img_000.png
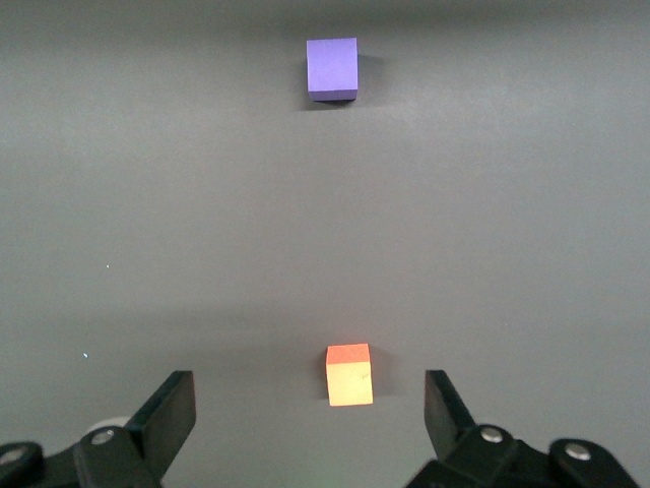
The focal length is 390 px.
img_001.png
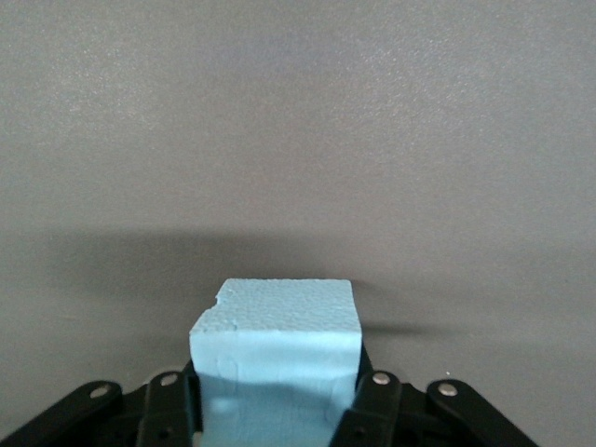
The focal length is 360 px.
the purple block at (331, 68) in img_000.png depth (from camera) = 18.8 in
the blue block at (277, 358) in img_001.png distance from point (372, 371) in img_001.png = 1.3 in
